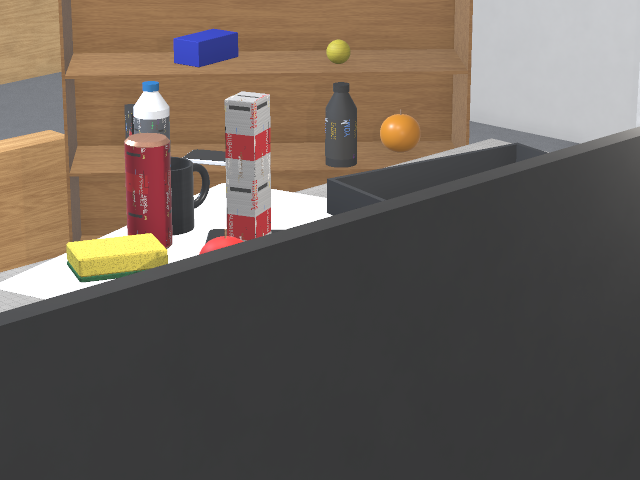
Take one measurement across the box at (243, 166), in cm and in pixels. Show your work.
Actual size ~ 5.2 cm
Edges: (226, 166), (270, 166)
Size in pixels = 270 - 226 = 44 px
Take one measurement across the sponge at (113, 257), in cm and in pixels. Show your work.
Actual size ~ 11.6 cm
Edges: (67, 263), (167, 252)
Size in pixels = sqrt((167 - 67)**2 + (263 - 252)**2) = 101 px
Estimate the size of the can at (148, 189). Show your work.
Actual size ~ 11.6 cm
Edges: (146, 133), (150, 232)
Size in pixels = sqrt((150 - 146)**2 + (232 - 133)**2) = 99 px
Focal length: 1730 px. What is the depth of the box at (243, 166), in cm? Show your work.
Distance from the camera = focal length * actual size / size in pixels = 1730 * 5.2 / 44 = 204.5 cm
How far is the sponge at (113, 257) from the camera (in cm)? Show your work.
Distance from the camera = focal length * actual size / size in pixels = 1730 * 11.6 / 101 = 198.7 cm
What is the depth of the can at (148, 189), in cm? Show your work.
Distance from the camera = focal length * actual size / size in pixels = 1730 * 11.6 / 99 = 202.7 cm
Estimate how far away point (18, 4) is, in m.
6.141
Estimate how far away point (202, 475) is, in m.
1.235
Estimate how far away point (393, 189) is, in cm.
222.9
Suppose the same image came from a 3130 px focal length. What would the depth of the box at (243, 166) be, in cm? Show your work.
Distance from the camera = focal length * actual size / size in pixels = 3130 * 5.2 / 44 = 369.9 cm
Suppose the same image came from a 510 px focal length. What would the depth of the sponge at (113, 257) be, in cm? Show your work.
Distance from the camera = focal length * actual size / size in pixels = 510 * 11.6 / 101 = 58.6 cm
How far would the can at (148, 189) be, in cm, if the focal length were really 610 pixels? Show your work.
Distance from the camera = focal length * actual size / size in pixels = 610 * 11.6 / 99 = 71.5 cm
